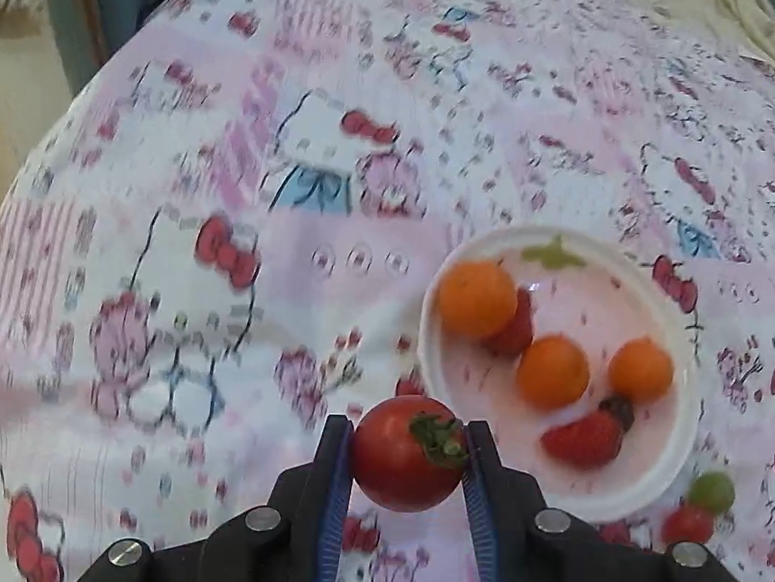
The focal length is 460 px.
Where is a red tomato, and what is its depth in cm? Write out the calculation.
Location: (408, 444)
Edge pixels: (350, 453), (467, 453)
Span in the image = 467 - 350 = 117 px
Real span: about 2.8 cm
Depth = focal length * real span / span in the image = 460 * 2.8 / 117 = 11.0 cm
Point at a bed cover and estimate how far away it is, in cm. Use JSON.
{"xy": [470, 48], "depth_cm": 43.1}
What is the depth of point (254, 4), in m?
0.34
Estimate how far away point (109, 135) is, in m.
0.26
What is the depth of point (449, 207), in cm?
30.7
